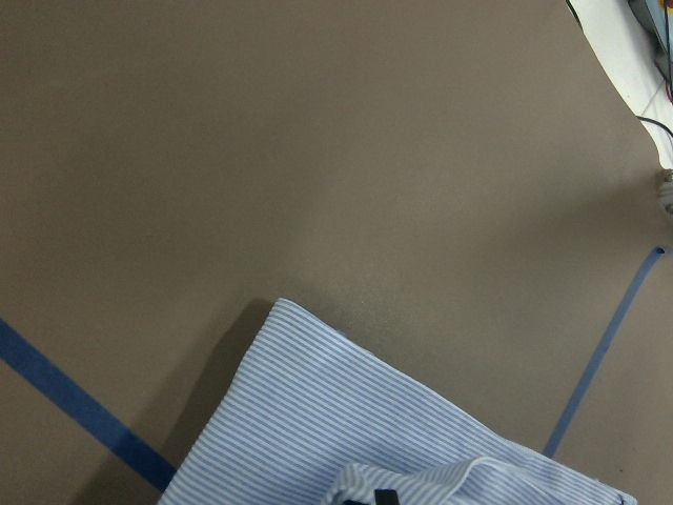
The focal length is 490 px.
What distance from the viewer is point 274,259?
9.15 inches

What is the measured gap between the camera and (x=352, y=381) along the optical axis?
235 mm

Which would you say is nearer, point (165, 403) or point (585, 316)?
point (165, 403)

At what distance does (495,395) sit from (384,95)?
7.34 inches

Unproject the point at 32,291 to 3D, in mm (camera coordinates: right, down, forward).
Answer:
(-115, 14, 184)

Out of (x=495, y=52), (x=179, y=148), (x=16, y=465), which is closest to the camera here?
(x=16, y=465)

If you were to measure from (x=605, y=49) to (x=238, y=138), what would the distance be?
523 millimetres

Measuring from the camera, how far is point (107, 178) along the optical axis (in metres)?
0.200

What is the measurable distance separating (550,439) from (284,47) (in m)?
0.283

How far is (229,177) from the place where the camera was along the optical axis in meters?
0.225

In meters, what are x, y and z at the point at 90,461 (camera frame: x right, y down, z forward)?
(-0.095, 0.080, 0.188)

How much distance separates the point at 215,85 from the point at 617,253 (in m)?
0.311

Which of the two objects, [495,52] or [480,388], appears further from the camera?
[495,52]

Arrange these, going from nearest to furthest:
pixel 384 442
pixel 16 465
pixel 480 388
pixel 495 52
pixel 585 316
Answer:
pixel 16 465
pixel 384 442
pixel 480 388
pixel 495 52
pixel 585 316

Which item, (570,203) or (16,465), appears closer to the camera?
(16,465)

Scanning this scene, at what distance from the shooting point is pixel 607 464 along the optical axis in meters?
0.337

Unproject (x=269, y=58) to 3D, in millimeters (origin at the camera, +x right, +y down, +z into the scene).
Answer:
(-33, -97, 240)

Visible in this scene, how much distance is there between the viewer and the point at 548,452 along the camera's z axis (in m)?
0.310

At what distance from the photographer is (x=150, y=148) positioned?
20.9 centimetres

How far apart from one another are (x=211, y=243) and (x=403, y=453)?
0.138 metres

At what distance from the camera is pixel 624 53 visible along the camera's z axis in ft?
1.912

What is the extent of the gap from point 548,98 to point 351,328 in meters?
0.224

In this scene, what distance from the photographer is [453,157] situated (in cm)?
29.4
